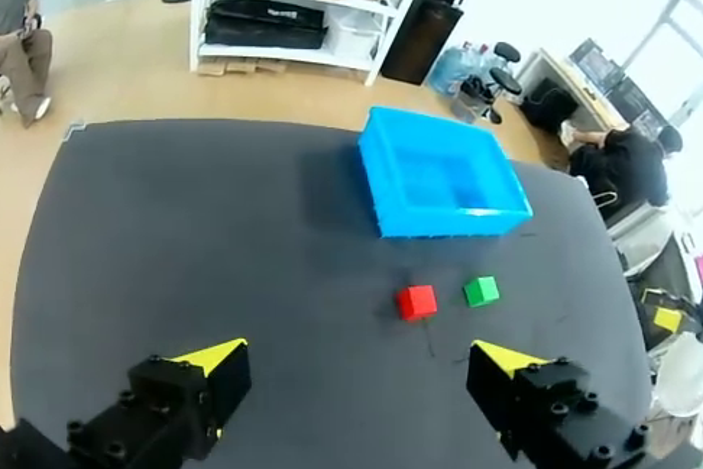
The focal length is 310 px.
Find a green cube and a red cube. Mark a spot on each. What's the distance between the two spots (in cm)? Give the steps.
Green cube: at (480, 291), depth ≈ 34.7 cm
Red cube: at (417, 300), depth ≈ 31.0 cm
Offset across the image ≈ 8.8 cm
Depth offset = 34.7 - 31.0 = 3.7 cm
Straight-line distance = sqrt(offset across the image^2 + depth offset^2) = sqrt(8.8^2 + 3.7^2) = 9.5 cm
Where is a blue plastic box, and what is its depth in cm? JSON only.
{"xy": [441, 177], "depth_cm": 45.7}
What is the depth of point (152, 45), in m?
1.41
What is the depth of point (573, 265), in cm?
49.2
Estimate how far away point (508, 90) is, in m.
1.87
